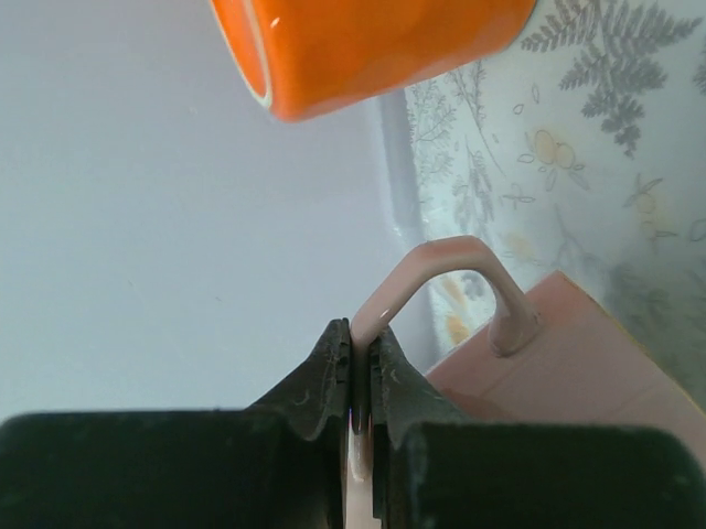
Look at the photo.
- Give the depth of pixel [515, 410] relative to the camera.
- 11.7 cm
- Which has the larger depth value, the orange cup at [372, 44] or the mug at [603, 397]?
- the orange cup
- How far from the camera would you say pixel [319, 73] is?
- 13.2 cm
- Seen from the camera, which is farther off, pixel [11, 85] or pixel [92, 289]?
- pixel [92, 289]
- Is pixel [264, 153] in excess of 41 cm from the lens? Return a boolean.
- false
